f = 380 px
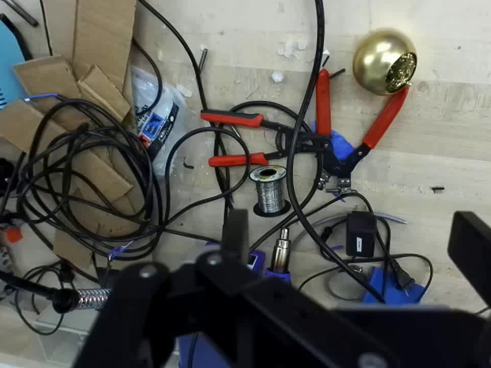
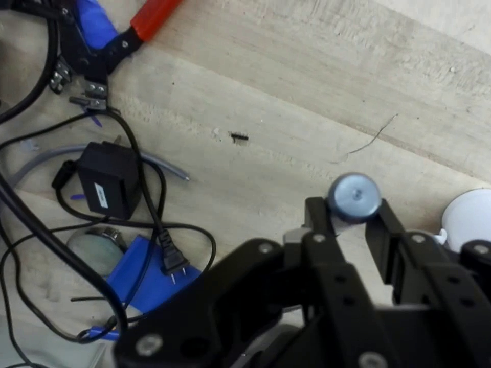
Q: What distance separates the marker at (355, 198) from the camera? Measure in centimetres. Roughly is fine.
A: Approximately 15 cm.
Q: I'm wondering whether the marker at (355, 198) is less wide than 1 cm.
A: Nope.
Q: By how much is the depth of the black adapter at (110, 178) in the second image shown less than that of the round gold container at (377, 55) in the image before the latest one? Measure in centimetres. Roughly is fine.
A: 8 cm.
